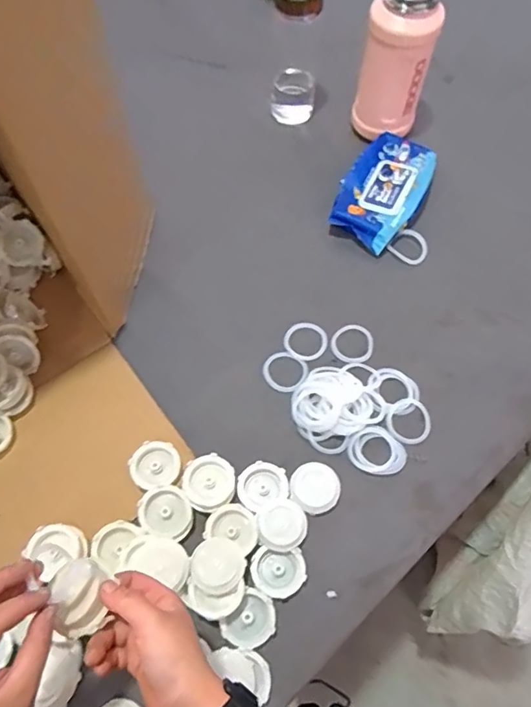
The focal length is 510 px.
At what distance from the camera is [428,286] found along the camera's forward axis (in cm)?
75.0

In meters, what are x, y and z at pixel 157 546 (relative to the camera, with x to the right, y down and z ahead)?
(-0.117, 0.210, 0.536)

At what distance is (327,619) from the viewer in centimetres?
53.7

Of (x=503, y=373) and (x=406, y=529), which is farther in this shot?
(x=503, y=373)

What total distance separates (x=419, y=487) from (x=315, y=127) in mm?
634

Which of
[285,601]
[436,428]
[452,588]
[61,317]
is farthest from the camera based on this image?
[452,588]

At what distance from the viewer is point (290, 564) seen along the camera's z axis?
0.56 meters

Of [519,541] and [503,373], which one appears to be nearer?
[503,373]

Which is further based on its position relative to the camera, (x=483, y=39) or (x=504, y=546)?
(x=483, y=39)

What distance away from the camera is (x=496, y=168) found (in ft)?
2.88

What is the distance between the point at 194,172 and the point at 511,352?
1.783 ft

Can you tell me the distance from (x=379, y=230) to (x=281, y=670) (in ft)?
1.93

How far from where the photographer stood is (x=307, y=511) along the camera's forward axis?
0.59m

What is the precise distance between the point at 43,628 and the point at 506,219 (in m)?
0.81

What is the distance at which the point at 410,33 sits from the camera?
29.01 inches

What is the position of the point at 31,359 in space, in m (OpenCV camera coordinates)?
(-0.310, 0.008, 0.671)

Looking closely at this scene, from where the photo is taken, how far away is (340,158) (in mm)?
884

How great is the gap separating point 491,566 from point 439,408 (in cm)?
32.2

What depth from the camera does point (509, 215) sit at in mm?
823

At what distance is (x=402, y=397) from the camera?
0.66m

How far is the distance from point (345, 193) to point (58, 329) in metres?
0.47

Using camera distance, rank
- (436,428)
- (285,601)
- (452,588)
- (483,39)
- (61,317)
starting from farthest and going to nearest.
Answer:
(483,39) > (452,588) > (61,317) > (436,428) > (285,601)

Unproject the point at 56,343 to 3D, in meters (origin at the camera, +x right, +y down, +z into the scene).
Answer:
(-0.289, -0.013, 0.700)
